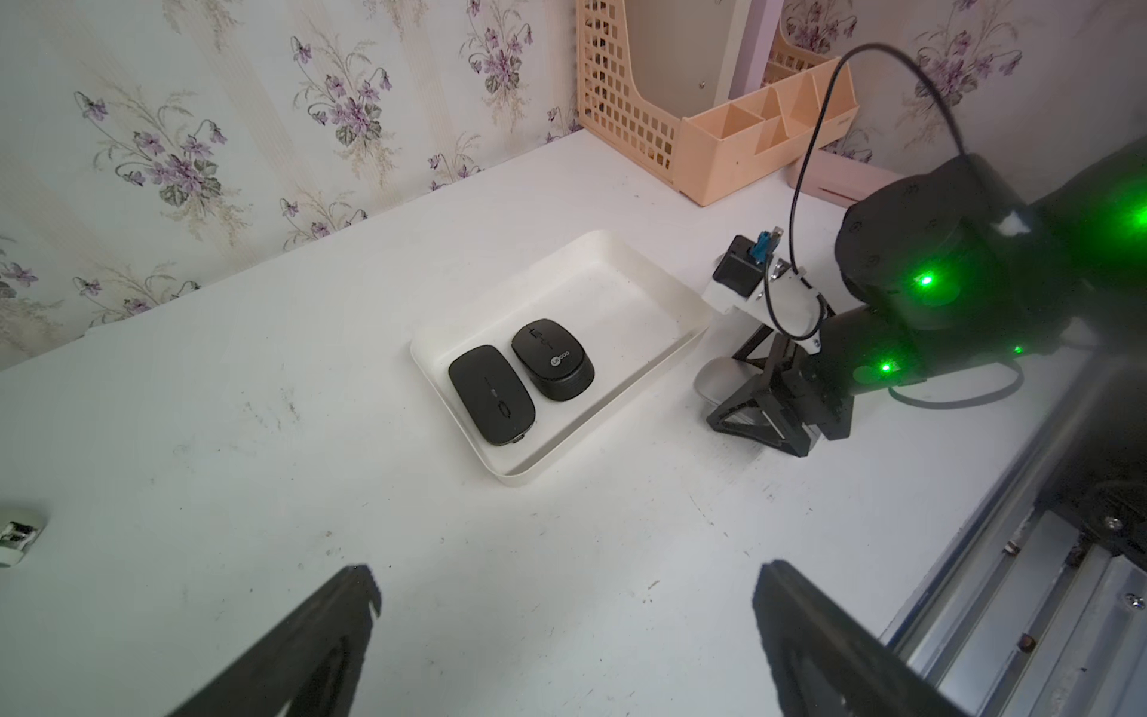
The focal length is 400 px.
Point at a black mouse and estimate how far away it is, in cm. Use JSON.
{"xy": [491, 392], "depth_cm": 38.3}
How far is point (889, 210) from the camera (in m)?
0.23
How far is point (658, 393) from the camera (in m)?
0.40
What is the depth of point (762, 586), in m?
0.09
